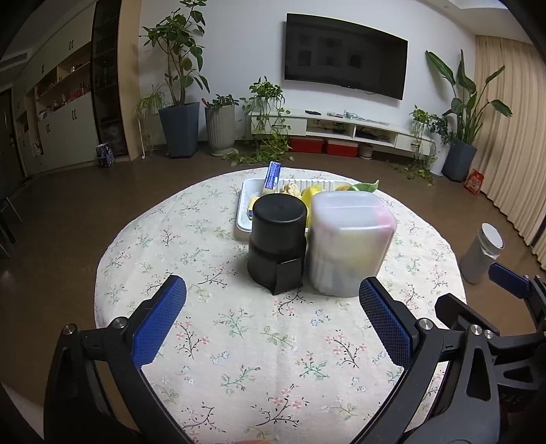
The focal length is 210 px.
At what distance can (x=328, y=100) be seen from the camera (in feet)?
6.176

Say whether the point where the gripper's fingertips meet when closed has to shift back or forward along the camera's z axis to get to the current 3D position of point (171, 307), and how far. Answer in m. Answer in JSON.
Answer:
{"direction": "back", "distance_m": 0.044}

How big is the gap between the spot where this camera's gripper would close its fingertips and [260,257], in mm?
144

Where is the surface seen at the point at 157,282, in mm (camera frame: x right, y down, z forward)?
(-176, 99, 283)

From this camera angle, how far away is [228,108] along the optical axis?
1662mm

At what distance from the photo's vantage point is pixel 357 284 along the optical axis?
0.855 ft

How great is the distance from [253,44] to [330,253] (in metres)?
2.196

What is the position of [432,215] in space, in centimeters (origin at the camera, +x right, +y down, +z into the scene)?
(124.2, -2.0, 127.2)

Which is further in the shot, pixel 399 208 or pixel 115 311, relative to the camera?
pixel 399 208

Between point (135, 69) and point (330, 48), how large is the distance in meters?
2.110

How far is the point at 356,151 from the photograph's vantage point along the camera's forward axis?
2.008 meters

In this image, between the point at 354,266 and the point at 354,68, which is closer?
the point at 354,266

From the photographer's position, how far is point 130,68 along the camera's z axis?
4.844 ft

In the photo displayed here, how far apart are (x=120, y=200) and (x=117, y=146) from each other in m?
1.079

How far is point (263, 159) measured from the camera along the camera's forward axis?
182.0cm

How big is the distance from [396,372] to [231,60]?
7.698 feet

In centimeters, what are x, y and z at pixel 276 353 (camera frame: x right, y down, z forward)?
(0.7, 16.1, 21.5)

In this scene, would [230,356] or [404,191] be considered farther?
[404,191]

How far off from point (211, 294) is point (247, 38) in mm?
2243

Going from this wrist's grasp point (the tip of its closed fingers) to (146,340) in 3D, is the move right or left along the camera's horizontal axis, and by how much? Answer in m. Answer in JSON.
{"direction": "left", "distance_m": 0.048}

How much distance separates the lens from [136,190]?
144.2cm

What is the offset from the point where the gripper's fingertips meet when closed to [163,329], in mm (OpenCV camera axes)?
(-48, 15, -54)

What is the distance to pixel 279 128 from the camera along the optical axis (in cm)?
176.5

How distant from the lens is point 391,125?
189.3cm

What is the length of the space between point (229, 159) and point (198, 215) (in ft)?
5.066

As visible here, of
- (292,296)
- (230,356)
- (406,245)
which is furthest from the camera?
(406,245)

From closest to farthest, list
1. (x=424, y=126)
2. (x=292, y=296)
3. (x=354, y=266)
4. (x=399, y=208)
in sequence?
(x=354, y=266) < (x=292, y=296) < (x=399, y=208) < (x=424, y=126)
